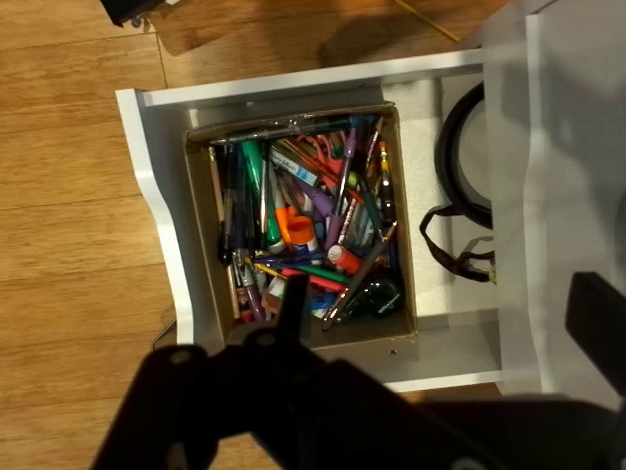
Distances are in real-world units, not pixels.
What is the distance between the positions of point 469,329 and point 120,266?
695 millimetres

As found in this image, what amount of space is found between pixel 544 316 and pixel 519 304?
31 mm

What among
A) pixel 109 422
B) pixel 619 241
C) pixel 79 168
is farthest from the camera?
pixel 109 422

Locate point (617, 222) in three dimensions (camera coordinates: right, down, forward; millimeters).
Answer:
(138, -6, 207)

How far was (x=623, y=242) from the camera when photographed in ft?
0.659

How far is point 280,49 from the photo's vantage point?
0.860 m

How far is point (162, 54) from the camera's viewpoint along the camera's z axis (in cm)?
88.0

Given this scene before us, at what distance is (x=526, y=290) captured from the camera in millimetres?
336

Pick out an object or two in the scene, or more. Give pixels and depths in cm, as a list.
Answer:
- black coil (451,150): 52.3 cm
- dark slim pen (360,279): 49.8 cm
- cardboard box (409,287): 48.0 cm

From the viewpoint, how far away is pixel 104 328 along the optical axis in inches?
39.15

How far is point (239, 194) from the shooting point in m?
0.504

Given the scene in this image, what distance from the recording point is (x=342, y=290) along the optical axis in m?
0.503

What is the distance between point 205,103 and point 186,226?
0.399 feet

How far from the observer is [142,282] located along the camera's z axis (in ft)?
3.171

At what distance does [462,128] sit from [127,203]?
663 millimetres

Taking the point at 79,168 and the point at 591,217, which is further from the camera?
the point at 79,168

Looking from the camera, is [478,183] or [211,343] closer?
[211,343]

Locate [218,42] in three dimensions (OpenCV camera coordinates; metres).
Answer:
(-0.166, -0.341, 0.867)
